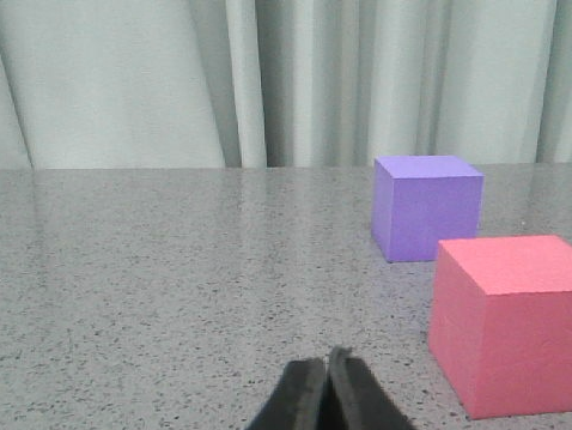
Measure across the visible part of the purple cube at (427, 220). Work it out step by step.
Physical span ≈ 7.7 cm
Edge pixels: (427, 156), (427, 260)
Apparent span = 260 - 156 = 104 px
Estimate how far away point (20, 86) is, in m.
0.588
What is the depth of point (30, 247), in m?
0.417
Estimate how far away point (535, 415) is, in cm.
25.1
